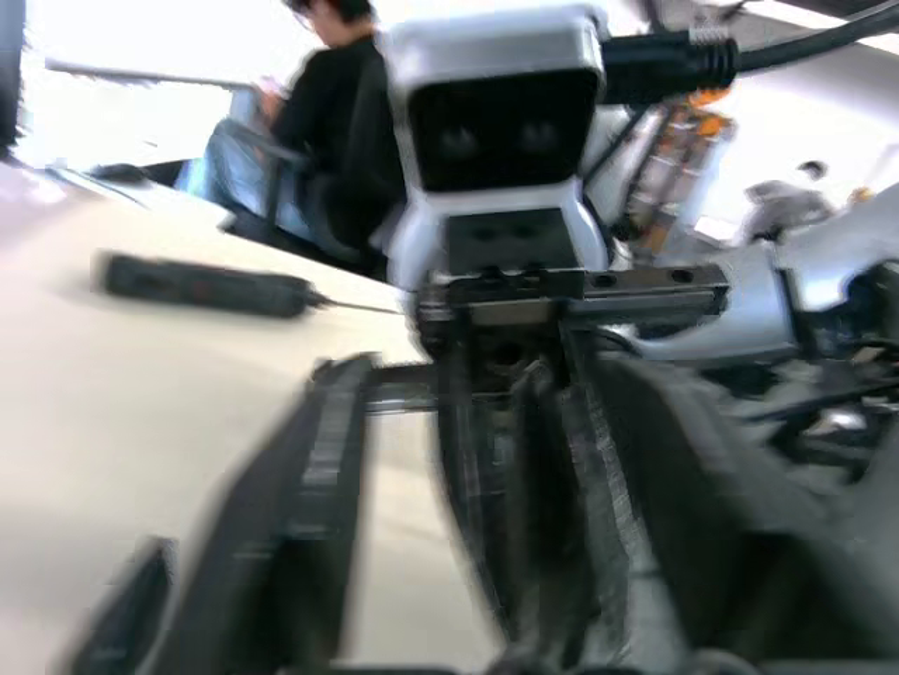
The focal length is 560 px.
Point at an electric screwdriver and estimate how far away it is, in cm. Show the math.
Location: (202, 281)
Opposite edges: (245, 313), (250, 272)
Size in pixels = √((250 - 245)² + (313 - 272)²) = 41 px
Physical size ≈ 3.6 cm
Depth = focal length · physical size / size in pixels = 560 · 3.6 / 41 = 49.2 cm
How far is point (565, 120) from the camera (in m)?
0.120
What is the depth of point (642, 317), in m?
0.140
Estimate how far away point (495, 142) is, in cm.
12.5
